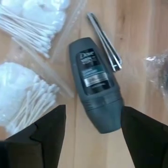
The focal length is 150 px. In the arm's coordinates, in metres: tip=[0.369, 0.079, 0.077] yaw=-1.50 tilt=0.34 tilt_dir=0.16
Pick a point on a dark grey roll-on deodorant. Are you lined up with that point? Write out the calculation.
Dark grey roll-on deodorant: at (95, 81)
Spot straight below the gripper: (91, 101)
Gap right in the image ~ 0.004 m
Gap up in the image ~ 0.021 m
Image right, in the arm's axes = (cos(yaw), sin(yaw)) = (cos(-1.50), sin(-1.50)) = (0.071, -0.997)
Image up, in the arm's axes = (-sin(yaw), cos(yaw)) = (0.997, 0.071)
Move = gap right * image right + gap up * image up = 0.004 * (0.071, -0.997) + 0.021 * (0.997, 0.071) = (0.021, -0.002) m
Target = tip + move = (0.369, 0.079) + (0.021, -0.002) = (0.390, 0.077) m
Length of the move = sqrt(0.021**2 + (-0.002)**2) = 0.021 m
Lined up (within 0.02 m)? 0.021 >= 0.02, so no
